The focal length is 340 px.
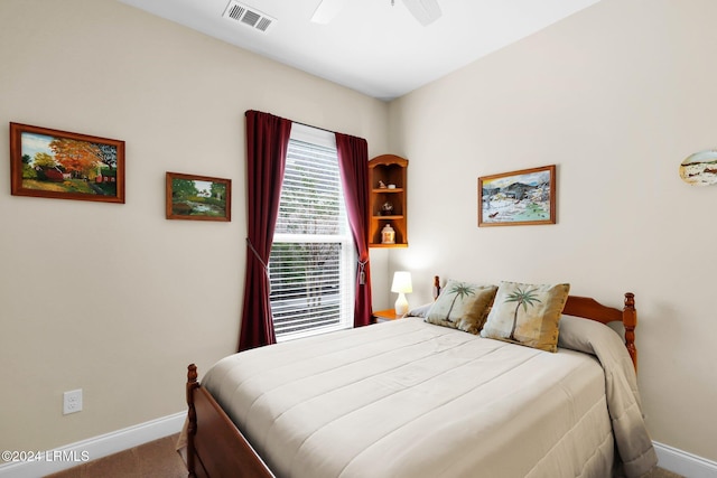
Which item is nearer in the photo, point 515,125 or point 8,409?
point 8,409

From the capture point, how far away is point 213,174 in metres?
2.64

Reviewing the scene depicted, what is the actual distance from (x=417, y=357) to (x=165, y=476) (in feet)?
5.33

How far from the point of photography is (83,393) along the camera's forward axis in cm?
209

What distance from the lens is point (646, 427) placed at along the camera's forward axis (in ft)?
6.92

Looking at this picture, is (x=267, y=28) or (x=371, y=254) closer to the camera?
(x=267, y=28)

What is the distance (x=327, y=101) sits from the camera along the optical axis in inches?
131

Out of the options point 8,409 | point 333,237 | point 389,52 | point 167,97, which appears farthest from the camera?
point 333,237

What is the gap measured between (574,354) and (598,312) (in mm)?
493

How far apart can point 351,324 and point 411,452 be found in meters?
2.51

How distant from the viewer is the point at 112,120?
7.29 feet

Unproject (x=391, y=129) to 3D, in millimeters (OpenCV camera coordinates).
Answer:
(376, -1250, 3846)

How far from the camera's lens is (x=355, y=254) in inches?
139

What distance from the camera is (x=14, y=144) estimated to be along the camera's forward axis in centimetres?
189

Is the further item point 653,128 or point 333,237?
point 333,237

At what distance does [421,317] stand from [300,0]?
2.49 m

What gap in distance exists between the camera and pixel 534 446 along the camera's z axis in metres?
1.26

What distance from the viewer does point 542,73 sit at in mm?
2580

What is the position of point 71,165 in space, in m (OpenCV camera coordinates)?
(-1.76, -0.45, 2.07)

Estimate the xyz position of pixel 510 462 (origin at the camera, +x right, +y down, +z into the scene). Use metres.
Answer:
(0.52, 0.76, 1.15)

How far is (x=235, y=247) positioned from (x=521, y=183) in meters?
2.35

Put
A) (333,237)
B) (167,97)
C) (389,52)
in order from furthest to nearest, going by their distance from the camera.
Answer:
1. (333,237)
2. (389,52)
3. (167,97)

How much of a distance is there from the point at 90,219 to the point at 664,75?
365 centimetres
